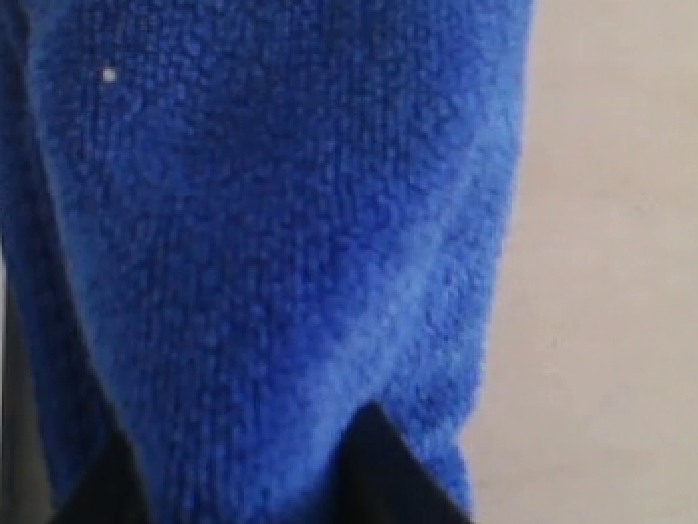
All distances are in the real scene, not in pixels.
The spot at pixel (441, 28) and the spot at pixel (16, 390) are 8.3 centimeters apart.
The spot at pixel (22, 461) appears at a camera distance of 14.1 centimeters.
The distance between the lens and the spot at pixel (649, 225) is 16.2 centimeters.
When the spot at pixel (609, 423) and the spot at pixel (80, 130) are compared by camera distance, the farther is the spot at pixel (609, 423).
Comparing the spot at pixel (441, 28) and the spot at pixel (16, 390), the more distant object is the spot at pixel (16, 390).
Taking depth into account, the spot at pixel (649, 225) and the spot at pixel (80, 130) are 10.1 centimeters apart.
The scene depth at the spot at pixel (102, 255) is 9.2 centimeters.
